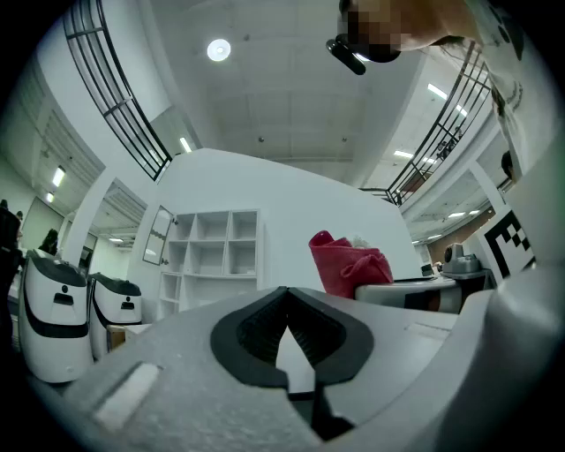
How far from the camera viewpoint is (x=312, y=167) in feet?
17.102

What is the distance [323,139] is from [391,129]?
7.971 feet

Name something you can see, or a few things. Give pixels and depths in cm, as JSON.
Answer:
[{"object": "red cloth", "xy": [345, 262], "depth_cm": 13.7}]

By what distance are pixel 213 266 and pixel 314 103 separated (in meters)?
4.776

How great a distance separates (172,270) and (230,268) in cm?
68.1

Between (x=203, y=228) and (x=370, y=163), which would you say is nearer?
(x=203, y=228)

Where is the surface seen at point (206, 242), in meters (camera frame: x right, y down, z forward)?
(-0.739, 0.180, 1.153)

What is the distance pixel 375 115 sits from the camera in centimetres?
307.6

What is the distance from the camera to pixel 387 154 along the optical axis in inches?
162.76

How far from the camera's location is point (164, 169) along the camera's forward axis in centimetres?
219.6

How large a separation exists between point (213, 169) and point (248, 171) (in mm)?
665

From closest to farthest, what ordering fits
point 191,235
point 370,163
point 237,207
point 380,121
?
1. point 191,235
2. point 237,207
3. point 380,121
4. point 370,163

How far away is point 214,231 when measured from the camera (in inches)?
56.11

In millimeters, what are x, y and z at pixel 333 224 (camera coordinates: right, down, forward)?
(557, 15, 1460)

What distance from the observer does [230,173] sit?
1.911 meters

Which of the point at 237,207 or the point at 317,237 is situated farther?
the point at 237,207

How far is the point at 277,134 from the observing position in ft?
13.231

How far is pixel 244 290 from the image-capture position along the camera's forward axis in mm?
1171
